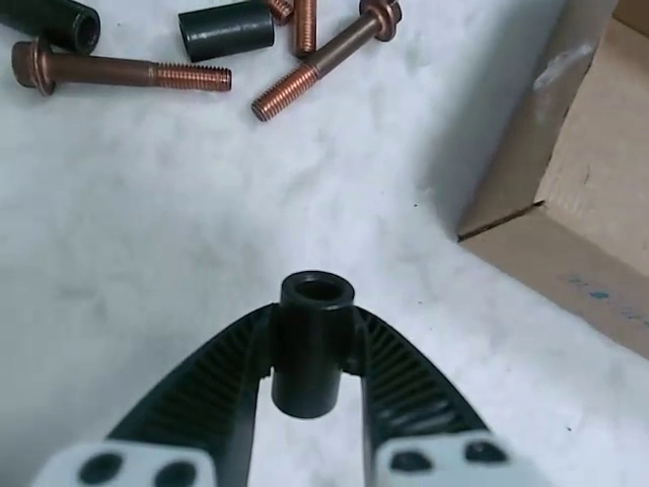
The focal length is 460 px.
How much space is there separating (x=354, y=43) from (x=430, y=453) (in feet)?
0.51

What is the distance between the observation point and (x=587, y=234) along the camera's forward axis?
13.7 cm

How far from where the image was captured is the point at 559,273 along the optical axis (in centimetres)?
16.2

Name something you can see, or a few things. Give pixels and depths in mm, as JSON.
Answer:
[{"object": "upright black sleeve", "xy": [307, 361], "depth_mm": 118}]

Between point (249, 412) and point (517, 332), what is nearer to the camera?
point (249, 412)

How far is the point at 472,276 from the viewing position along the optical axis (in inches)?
7.16

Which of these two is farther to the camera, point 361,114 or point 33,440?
point 361,114

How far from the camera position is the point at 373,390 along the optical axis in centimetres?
9.4

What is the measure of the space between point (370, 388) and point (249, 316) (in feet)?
0.13

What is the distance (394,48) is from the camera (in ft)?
0.65

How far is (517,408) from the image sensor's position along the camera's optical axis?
0.17 metres

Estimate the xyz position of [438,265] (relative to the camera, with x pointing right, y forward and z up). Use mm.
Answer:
(46, 181, -11)

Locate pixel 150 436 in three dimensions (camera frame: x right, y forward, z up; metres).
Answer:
(-0.029, 0.080, -0.035)

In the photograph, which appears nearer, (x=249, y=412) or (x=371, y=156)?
(x=249, y=412)

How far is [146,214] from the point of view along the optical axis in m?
0.17

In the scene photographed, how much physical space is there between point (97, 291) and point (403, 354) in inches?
4.36

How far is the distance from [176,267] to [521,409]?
13.9 cm

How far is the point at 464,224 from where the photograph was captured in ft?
0.59
